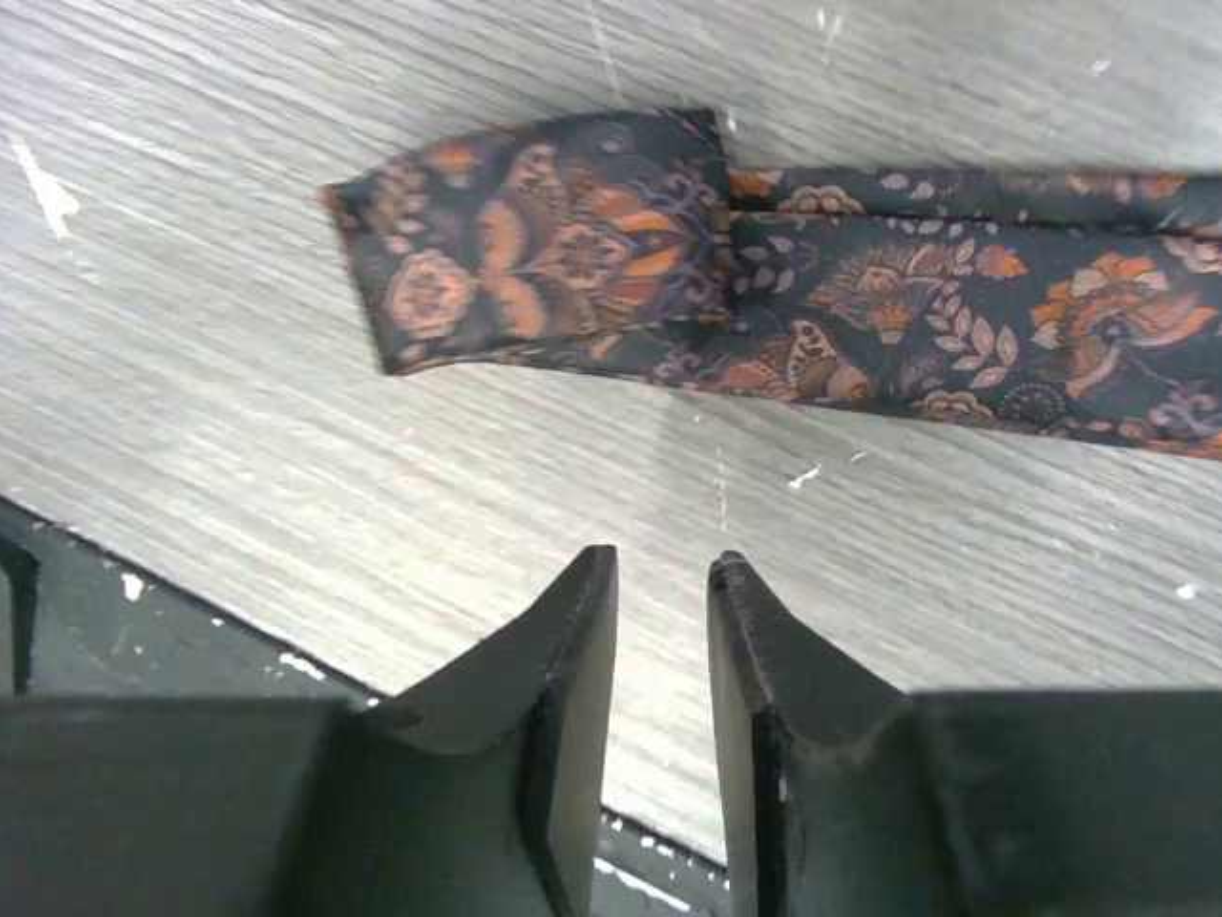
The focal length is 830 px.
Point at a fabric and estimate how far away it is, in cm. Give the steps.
Position in the image: (1215, 316)
Endpoints: (913, 417), (935, 168)
Span in pixels = sqrt((935 - 913)^2 + (417 - 168)^2) = 250 px
Physical span ≈ 4.4 cm
Distance = focal length * physical span / span in pixels = 830 * 4.4 / 250 = 14.6 cm
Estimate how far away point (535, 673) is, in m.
0.089
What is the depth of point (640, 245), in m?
0.133
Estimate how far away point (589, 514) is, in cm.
19.2
